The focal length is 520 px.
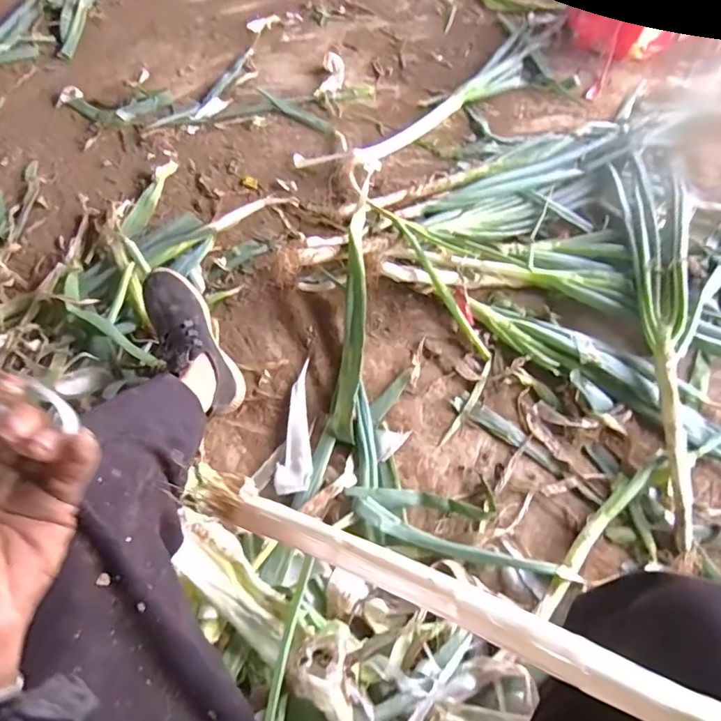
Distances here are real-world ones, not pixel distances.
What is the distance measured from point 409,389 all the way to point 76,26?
144.9 cm

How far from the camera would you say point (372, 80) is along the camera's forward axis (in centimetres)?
143.2

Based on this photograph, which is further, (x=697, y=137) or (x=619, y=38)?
(x=619, y=38)

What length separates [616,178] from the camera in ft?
3.77

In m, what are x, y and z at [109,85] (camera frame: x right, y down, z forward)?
(-0.636, -0.698, 1.330)

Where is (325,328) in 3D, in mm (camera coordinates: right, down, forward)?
(-64, -60, 969)

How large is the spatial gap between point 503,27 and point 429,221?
2.995 feet

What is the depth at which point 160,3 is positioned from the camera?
1.58 metres

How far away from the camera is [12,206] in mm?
1095

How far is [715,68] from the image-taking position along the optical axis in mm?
1522

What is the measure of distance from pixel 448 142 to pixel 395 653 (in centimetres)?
110.9

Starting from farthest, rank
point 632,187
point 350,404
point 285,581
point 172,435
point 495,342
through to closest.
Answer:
point 632,187 → point 495,342 → point 350,404 → point 285,581 → point 172,435

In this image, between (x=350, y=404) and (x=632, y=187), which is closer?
(x=350, y=404)

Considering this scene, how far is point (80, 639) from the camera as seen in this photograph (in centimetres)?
36.7

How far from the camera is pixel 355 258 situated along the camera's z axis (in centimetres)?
93.5

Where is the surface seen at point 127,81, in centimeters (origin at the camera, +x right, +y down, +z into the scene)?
(-60.2, -72.0, 135.2)

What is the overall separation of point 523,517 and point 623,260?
0.55m

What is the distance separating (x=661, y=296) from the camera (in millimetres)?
946

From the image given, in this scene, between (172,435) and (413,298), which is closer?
(172,435)

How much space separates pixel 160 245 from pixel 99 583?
30.15 inches

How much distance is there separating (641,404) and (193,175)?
1.02 m

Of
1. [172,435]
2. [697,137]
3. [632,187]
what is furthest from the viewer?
[697,137]

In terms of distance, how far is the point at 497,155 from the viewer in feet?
4.04
